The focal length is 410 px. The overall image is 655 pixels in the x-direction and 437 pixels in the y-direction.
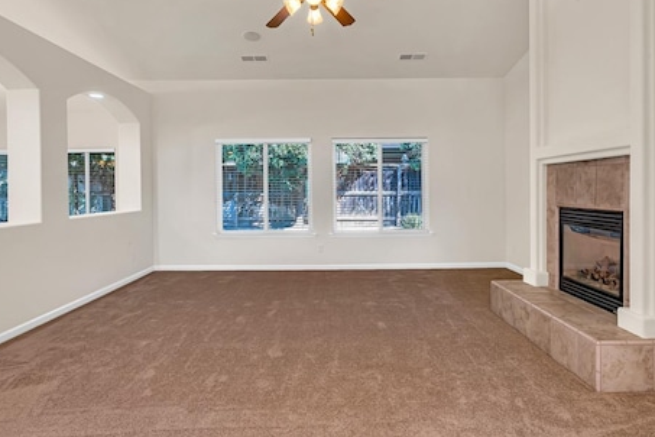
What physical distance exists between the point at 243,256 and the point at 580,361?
4.88 meters

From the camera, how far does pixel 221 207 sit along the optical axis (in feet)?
21.8

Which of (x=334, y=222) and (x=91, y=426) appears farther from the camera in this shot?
(x=334, y=222)

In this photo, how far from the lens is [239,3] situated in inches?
185

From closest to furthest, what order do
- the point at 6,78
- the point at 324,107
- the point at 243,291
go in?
1. the point at 6,78
2. the point at 243,291
3. the point at 324,107

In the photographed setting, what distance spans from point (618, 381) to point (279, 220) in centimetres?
491

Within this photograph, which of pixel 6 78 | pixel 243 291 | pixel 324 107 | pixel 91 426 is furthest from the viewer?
pixel 324 107

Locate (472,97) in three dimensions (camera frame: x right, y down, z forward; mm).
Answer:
(2293, -1927, 6480)

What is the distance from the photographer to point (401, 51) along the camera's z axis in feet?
18.7

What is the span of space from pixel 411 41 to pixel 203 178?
3.74 m

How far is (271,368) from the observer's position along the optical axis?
305cm

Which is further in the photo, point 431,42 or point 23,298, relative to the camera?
point 431,42

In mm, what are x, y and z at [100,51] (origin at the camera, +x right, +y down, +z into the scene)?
(-3082, -2273, 5474)

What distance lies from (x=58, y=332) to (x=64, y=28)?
3.63 meters

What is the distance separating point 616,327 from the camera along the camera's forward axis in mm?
2858

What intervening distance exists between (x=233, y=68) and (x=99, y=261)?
3.25 metres

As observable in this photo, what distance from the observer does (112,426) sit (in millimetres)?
2310

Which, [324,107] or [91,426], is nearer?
[91,426]

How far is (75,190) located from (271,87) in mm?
3791

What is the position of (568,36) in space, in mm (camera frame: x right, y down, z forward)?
(2092, -1578, 3512)

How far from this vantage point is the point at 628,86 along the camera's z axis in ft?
9.39

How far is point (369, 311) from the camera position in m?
4.42

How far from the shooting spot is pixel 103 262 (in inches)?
202
